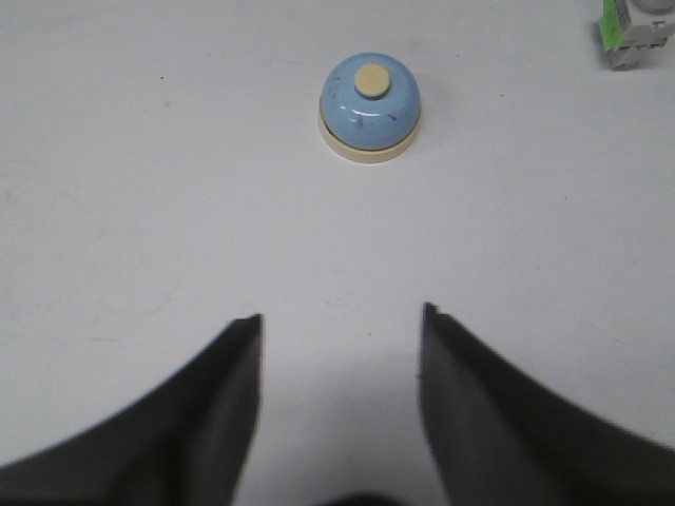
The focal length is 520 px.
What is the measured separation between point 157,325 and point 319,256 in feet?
0.316

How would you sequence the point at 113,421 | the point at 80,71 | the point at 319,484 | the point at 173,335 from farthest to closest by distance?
the point at 80,71 → the point at 173,335 → the point at 319,484 → the point at 113,421

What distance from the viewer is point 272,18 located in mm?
349

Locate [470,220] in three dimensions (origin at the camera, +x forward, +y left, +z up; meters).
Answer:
(0.306, -0.078, 0.005)

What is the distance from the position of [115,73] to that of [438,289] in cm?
24.3

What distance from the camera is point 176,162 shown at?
315 mm

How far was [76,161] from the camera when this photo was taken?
31.4 cm

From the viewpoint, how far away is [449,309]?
0.290m

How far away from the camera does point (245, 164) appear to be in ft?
1.036

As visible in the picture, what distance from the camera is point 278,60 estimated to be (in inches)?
13.34

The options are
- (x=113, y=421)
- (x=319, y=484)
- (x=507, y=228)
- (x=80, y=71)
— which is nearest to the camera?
(x=113, y=421)

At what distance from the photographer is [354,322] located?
28.8cm

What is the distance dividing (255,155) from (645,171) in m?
0.237

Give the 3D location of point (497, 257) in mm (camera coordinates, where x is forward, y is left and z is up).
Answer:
(299, -92, -16)

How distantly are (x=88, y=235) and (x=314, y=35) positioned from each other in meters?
0.190

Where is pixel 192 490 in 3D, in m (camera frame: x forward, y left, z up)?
(0.080, 0.022, -0.040)

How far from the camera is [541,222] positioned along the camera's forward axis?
30.5cm

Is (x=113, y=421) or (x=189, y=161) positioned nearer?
(x=113, y=421)

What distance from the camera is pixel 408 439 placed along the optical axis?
27.0cm

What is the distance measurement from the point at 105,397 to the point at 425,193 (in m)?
0.210

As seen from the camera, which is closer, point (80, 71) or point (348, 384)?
point (348, 384)

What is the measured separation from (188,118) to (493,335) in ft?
0.733
